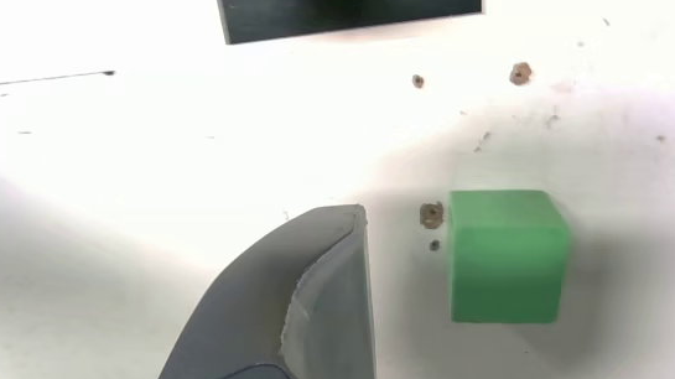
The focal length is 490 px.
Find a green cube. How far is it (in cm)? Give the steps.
Location: (505, 258)
Opposite edges: (450, 257), (569, 257)
Size in pixels = 569 - 450 = 119 px
Real size ≈ 4.0 cm
Depth = focal length * real size / size in pixels = 490 * 4.0 / 119 = 16.5 cm
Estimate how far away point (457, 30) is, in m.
0.177
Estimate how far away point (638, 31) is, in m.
0.171
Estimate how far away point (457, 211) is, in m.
0.183
